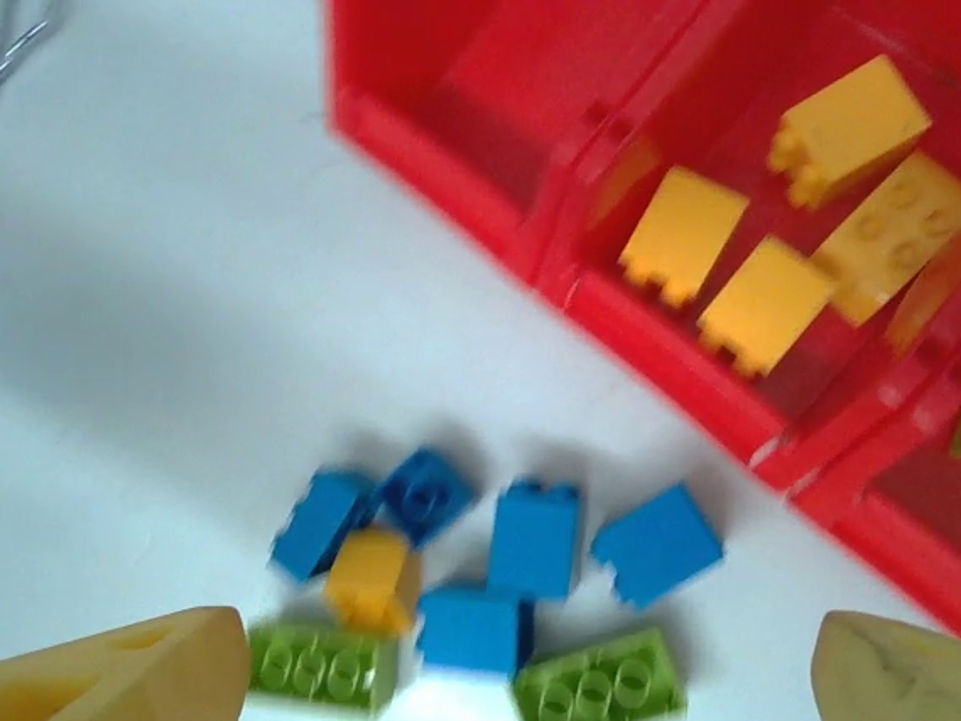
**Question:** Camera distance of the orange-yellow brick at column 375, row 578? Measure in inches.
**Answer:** About 10.7 in

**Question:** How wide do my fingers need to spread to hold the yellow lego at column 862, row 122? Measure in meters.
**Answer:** About 0.035 m

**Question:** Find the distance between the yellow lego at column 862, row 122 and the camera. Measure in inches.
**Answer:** About 9.2 in

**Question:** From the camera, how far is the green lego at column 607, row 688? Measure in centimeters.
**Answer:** About 25.6 cm

